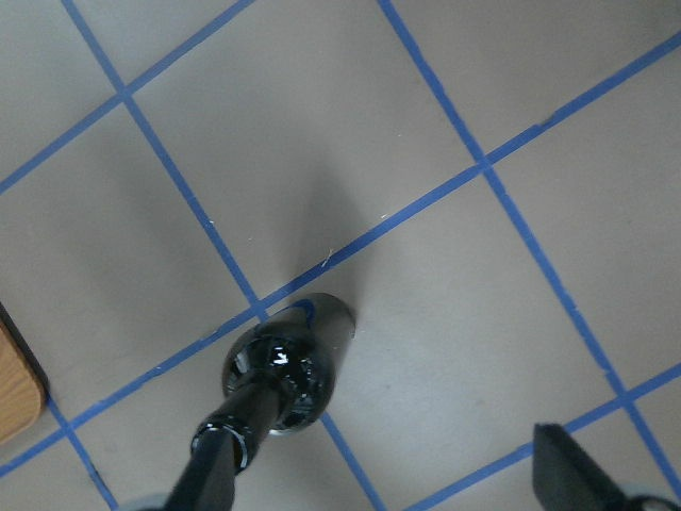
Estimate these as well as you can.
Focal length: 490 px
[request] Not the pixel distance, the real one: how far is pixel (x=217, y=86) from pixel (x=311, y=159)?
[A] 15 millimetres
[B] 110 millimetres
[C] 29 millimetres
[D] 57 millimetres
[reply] B
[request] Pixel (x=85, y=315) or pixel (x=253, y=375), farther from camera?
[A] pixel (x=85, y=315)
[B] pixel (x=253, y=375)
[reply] A
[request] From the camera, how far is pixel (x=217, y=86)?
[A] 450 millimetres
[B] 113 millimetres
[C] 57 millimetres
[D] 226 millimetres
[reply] A
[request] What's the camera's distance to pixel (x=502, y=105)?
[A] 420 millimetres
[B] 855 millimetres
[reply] A
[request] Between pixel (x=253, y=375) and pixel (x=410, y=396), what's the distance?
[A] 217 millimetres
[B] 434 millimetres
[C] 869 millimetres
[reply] A
